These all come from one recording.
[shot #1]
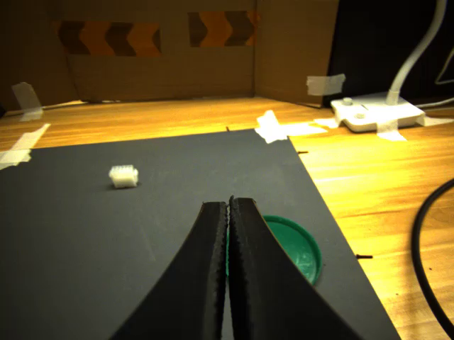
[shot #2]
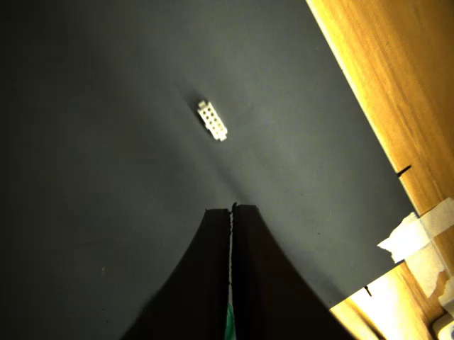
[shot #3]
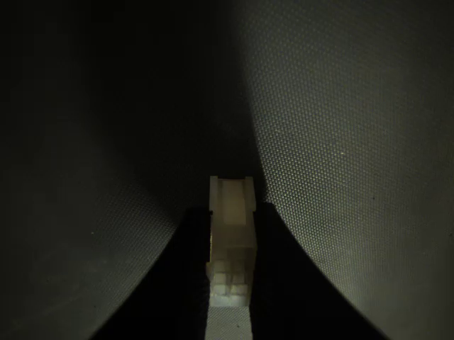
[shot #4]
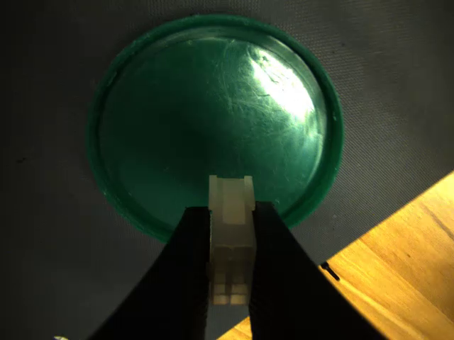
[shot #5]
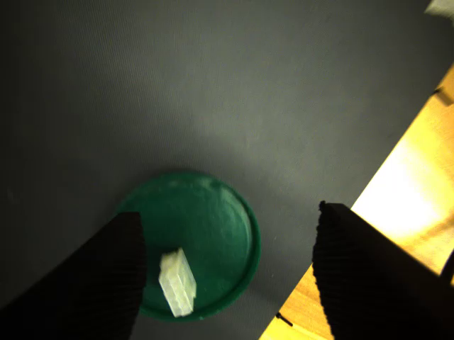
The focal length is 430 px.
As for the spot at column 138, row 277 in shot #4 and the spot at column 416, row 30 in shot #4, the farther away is the spot at column 138, row 277 in shot #4.
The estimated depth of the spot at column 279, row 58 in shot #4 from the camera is 6.3 in.
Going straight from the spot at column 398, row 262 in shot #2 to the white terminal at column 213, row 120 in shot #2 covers 7.7 in.
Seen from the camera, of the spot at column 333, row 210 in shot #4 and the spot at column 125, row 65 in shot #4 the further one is the spot at column 333, row 210 in shot #4.
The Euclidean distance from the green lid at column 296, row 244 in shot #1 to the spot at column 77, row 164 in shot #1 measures 11.0 in.
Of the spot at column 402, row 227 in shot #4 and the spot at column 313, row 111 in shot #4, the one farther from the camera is the spot at column 402, row 227 in shot #4.
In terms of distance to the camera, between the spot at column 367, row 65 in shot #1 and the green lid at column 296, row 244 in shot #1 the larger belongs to the spot at column 367, row 65 in shot #1.
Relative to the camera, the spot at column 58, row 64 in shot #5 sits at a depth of 7.4 in.
